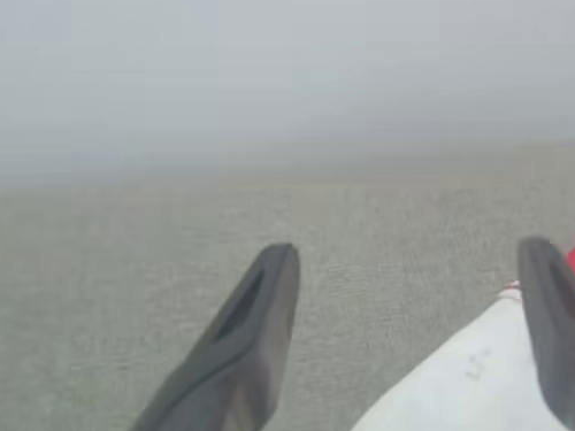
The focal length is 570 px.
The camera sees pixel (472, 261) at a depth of 28.1 cm.
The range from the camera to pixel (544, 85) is 51.7 cm.
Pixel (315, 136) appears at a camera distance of 54.2 cm.
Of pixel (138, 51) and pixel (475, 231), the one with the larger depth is pixel (138, 51).
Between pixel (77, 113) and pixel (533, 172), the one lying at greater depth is pixel (77, 113).
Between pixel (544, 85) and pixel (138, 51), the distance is 36.5 cm.
